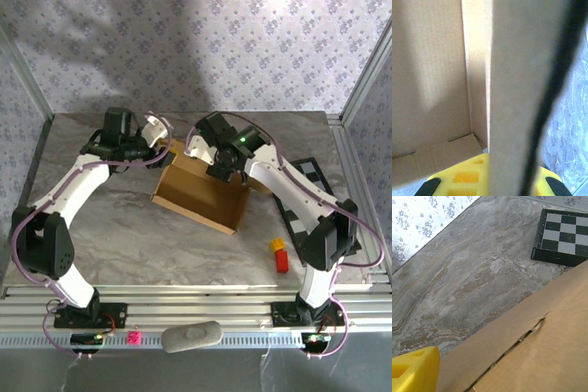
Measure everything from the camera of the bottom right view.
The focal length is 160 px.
What is the distance between the camera and pixel [501, 206] (cm)? -> 59
What is the distance between the camera and pixel [425, 301] (cm)? -> 38
What is the distance between the camera and pixel [584, 232] (cm)? -> 43
What is the distance between the camera and pixel [410, 287] (cm)? -> 40
What is the distance between the camera and pixel [488, 253] (cm)? -> 46
